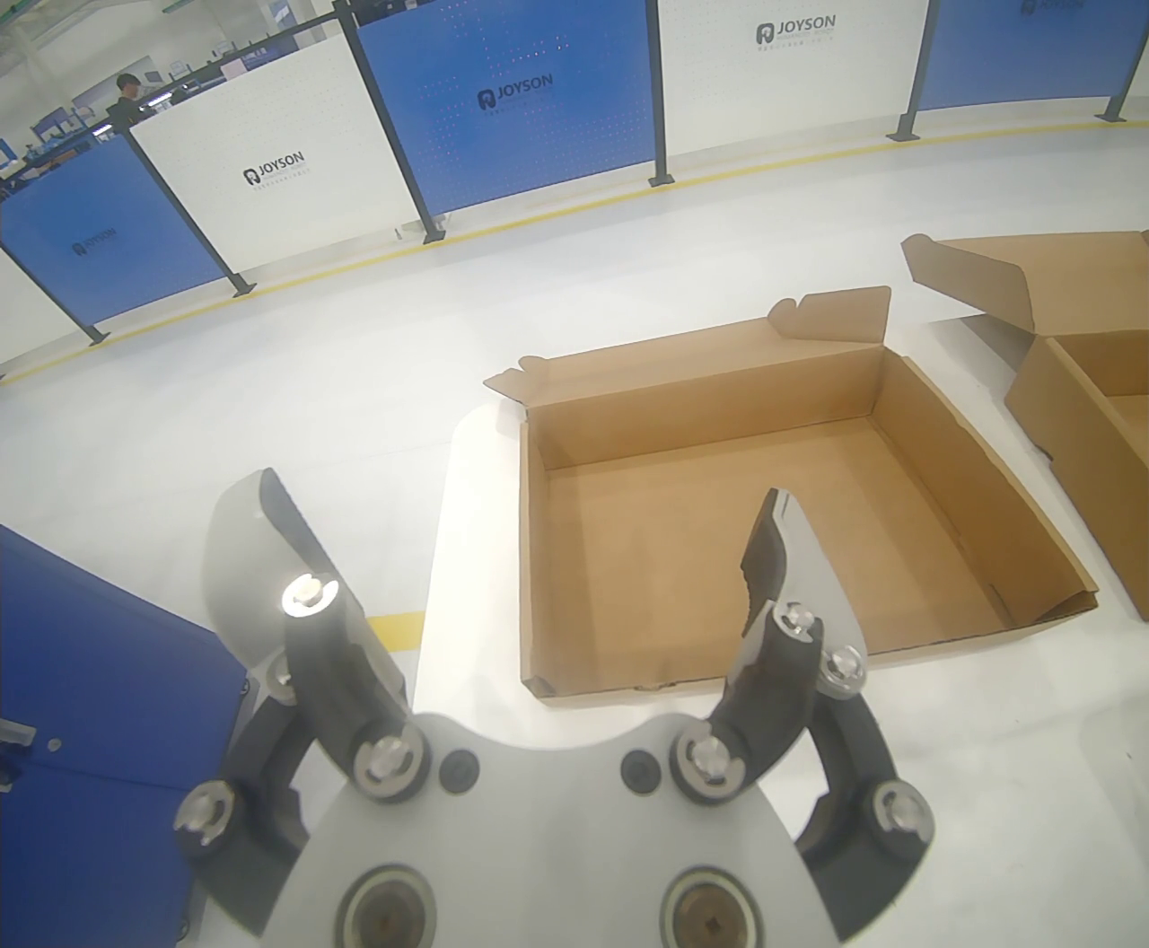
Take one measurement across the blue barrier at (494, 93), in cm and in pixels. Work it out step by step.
Physical size ≈ 143.8 cm
Opposite edges: (392, 119), (648, 55)
Size in pixels = √((648 − 392)² + (119 − 55)²) = 264 px
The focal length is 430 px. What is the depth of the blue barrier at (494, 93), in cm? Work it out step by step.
Distance from the camera = focal length × physical size / size in pixels = 430 × 143.8 / 264 = 234.2 cm
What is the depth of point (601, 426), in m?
0.391
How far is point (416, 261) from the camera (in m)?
2.644
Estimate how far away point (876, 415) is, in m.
0.371
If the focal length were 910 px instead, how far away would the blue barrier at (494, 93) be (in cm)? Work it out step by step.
Distance from the camera = focal length × physical size / size in pixels = 910 × 143.8 / 264 = 495.7 cm
